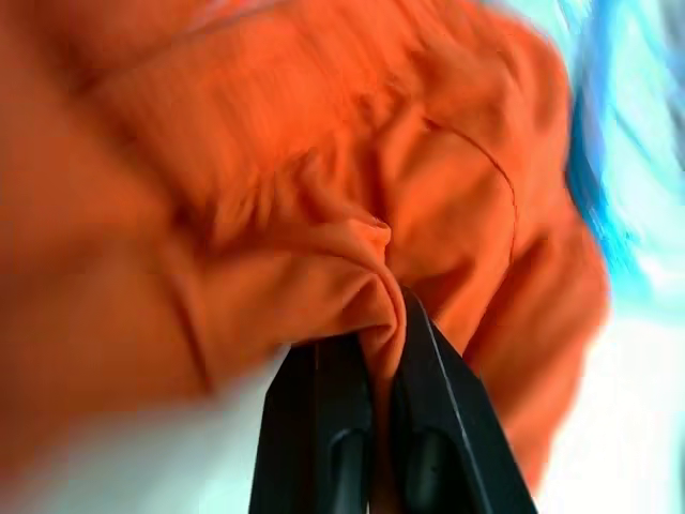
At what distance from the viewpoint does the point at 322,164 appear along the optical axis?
0.305ft

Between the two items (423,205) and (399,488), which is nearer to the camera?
(399,488)

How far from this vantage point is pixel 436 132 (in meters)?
0.112

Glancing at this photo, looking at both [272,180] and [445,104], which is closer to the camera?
[272,180]

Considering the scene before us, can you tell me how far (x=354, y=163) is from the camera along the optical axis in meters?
0.099

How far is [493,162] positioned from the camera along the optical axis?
0.366ft

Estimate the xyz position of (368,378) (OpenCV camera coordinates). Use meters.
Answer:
(0.005, 0.018, 0.063)

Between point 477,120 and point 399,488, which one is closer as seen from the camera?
point 399,488

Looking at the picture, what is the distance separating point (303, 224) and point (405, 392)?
0.111 ft

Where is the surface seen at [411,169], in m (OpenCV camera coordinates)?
(0.018, -0.021, 0.102)

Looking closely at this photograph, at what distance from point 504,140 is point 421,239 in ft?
0.132

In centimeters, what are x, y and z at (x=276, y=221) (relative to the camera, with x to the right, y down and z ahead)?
(-1.1, -0.6, 7.9)

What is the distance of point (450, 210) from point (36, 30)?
0.105 meters

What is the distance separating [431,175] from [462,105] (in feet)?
0.093

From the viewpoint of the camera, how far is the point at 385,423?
0.211ft

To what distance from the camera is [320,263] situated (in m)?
0.069

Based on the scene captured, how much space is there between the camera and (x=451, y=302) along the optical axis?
9.6 cm

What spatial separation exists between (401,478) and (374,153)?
0.069 meters

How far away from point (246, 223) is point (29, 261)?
0.054m

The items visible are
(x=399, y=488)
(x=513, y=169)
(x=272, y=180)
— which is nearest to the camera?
(x=399, y=488)

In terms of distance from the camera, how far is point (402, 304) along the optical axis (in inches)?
2.64

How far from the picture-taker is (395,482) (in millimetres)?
62

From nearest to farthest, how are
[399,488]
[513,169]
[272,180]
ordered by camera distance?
[399,488]
[272,180]
[513,169]
